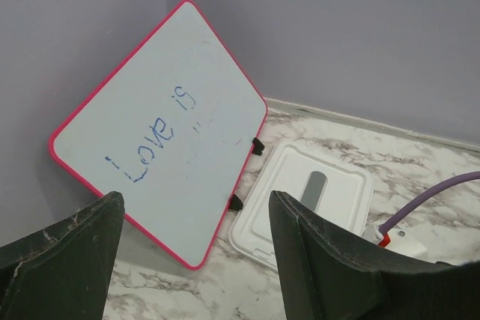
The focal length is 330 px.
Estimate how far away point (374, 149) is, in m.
0.733
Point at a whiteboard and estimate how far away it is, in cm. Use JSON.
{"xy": [152, 140], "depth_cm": 49.6}
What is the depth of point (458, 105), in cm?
70.8
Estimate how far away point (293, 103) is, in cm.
81.9
